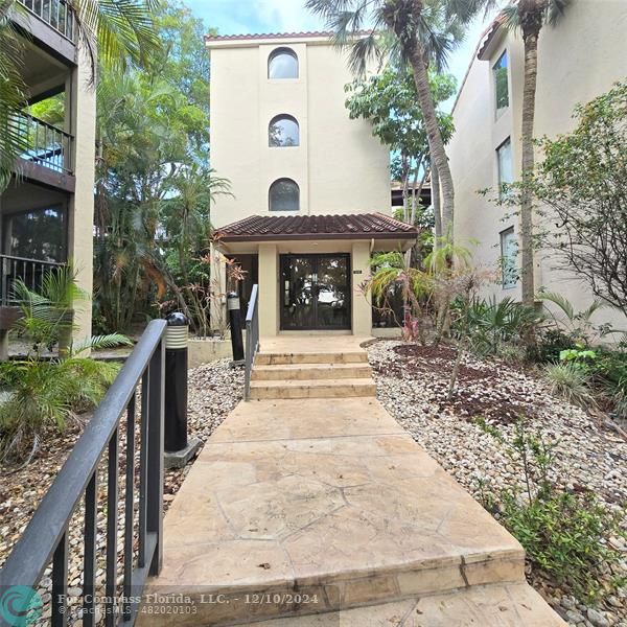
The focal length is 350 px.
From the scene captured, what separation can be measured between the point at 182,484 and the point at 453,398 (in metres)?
3.41

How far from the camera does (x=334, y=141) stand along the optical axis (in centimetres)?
1250

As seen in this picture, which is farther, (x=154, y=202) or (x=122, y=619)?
(x=154, y=202)

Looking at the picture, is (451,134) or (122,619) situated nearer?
(122,619)

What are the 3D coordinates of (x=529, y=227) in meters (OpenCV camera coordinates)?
(4.53, -1.81, 7.42)

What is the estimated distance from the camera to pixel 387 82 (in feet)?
38.4

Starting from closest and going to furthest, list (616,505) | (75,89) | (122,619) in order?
(122,619) → (616,505) → (75,89)

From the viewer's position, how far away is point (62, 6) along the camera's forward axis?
7285mm

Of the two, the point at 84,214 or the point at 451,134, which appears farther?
the point at 451,134

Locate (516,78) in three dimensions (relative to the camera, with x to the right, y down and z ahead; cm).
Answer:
(575, -664, 1001)

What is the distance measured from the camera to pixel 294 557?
1756 mm

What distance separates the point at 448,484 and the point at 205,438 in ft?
7.65

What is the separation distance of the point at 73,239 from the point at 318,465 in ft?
24.8

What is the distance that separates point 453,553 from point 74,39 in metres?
10.3

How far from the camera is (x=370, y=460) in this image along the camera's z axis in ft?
9.62

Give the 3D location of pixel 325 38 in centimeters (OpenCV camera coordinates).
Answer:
(42, -956, 1227)

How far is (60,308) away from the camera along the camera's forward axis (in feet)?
16.3

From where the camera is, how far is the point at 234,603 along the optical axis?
5.09 ft

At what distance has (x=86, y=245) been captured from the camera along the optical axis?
787cm

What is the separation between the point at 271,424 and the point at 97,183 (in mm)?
11293

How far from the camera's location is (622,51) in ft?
21.7

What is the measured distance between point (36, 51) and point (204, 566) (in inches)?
382

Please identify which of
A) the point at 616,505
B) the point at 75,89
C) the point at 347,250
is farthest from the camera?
the point at 347,250
